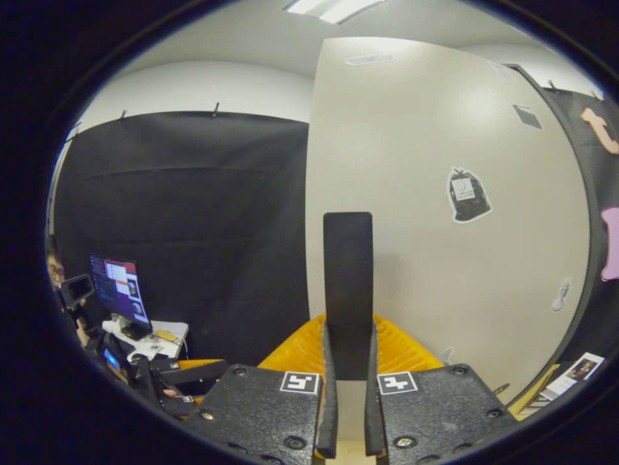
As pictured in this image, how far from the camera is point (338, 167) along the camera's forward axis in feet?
0.593

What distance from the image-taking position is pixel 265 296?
587 millimetres

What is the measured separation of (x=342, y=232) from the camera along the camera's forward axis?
12.4 cm

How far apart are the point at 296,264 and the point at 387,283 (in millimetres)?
477

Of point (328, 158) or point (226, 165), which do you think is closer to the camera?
point (328, 158)

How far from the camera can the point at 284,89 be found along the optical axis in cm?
103.7

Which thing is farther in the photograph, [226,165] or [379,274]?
[226,165]

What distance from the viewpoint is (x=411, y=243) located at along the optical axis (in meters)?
0.150

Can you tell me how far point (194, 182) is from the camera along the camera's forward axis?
1.653 ft

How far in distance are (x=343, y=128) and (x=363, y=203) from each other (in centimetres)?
9.3

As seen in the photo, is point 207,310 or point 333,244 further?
point 207,310

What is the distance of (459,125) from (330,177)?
0.145m

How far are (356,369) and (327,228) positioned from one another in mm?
116

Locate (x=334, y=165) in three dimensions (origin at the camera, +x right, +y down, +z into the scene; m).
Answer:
(0.022, -0.071, 0.182)

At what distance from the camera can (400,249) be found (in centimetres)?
15.2

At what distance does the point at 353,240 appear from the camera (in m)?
0.122

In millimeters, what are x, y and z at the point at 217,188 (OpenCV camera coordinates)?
(-278, -147, 561)
